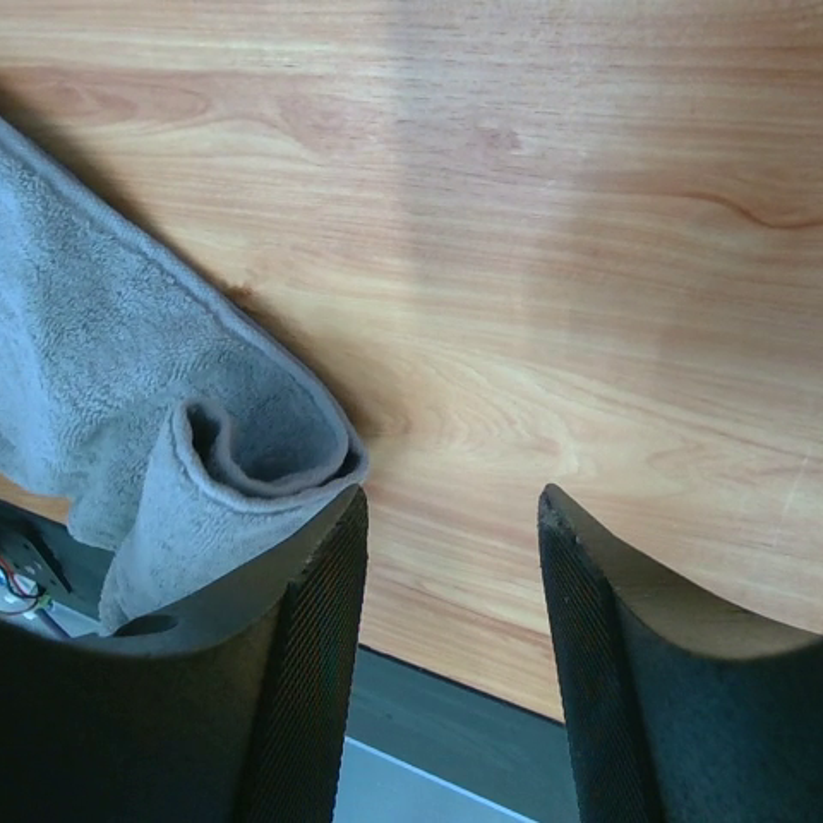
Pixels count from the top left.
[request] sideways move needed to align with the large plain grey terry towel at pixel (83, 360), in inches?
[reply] Looks like 5.4 in to the left.
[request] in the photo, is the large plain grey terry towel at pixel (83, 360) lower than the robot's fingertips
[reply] No.
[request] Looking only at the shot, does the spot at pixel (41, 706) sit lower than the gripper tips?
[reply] Yes.
